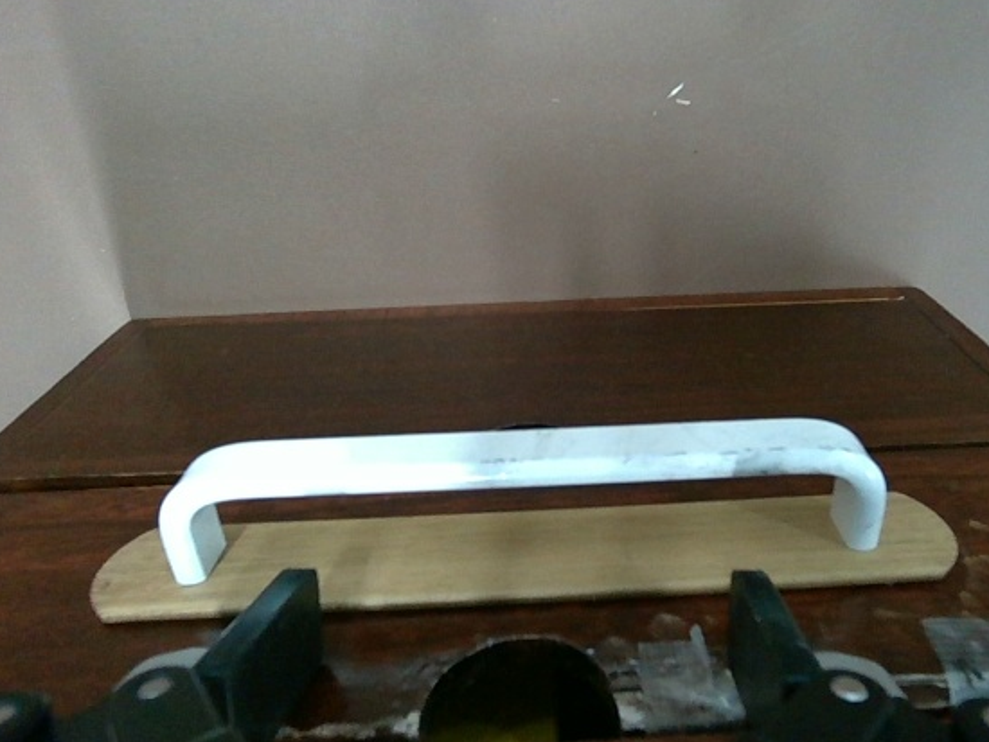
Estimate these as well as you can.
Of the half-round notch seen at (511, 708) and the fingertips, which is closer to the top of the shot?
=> the fingertips
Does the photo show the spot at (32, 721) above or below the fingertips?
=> below
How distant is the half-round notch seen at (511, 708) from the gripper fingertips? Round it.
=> around 3cm
